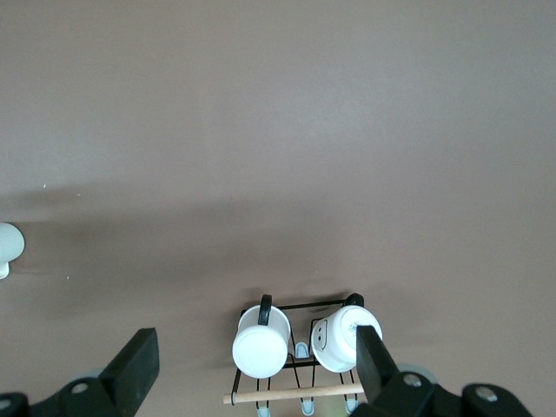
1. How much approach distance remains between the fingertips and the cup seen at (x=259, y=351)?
35.0 centimeters in the pointing direction.
